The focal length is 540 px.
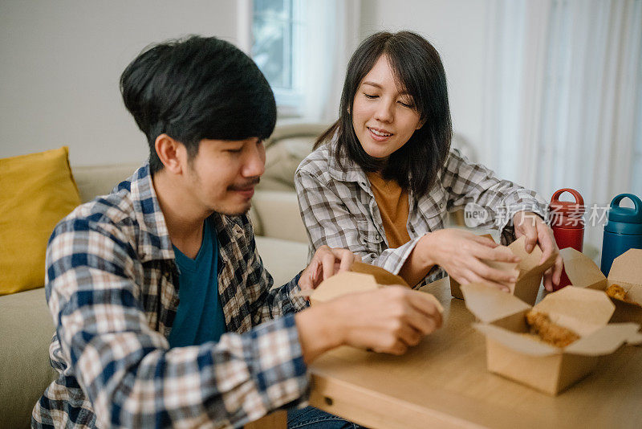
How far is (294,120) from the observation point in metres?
3.35

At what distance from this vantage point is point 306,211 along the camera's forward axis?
1.37m

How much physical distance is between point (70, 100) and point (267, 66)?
5.39 feet

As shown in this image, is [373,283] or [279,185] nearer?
[373,283]

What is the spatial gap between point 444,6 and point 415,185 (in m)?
2.79

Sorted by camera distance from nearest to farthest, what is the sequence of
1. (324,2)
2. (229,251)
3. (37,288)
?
(229,251) < (37,288) < (324,2)

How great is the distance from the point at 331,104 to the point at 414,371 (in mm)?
3384

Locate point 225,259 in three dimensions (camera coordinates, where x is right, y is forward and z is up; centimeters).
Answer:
(-19, 108, -9)

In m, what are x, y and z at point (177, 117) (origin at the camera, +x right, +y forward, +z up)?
(-0.22, 0.83, 0.15)

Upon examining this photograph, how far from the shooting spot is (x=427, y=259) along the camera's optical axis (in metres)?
1.03

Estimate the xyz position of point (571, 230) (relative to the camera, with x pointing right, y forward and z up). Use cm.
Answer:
(68, 144, -4)

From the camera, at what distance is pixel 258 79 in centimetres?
87

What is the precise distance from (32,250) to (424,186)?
1.28m

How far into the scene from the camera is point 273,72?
3752 millimetres

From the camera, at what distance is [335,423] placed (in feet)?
3.60

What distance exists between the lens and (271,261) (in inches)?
88.5

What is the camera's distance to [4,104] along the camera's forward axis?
82.0 inches

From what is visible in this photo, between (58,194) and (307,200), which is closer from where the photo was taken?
(307,200)

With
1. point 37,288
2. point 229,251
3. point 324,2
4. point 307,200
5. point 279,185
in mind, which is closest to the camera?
point 229,251

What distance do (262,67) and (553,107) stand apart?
1896 millimetres

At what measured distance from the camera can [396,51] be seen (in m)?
1.38

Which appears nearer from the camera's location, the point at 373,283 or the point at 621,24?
the point at 373,283

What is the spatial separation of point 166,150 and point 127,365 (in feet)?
1.24
